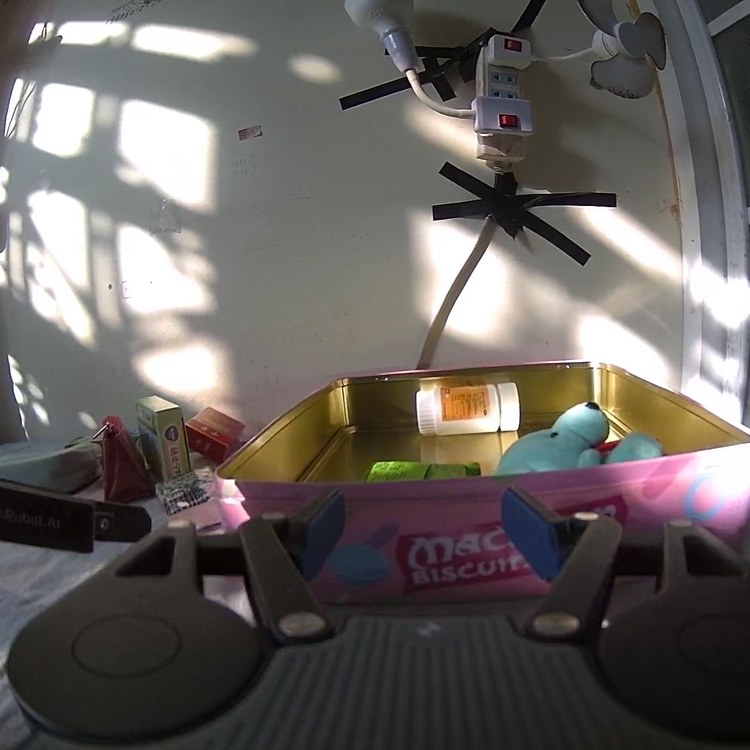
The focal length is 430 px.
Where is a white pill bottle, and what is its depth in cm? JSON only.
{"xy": [461, 409], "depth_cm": 44.2}
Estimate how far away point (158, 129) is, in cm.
41.9
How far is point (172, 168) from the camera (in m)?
0.44
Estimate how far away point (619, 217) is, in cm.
48.5
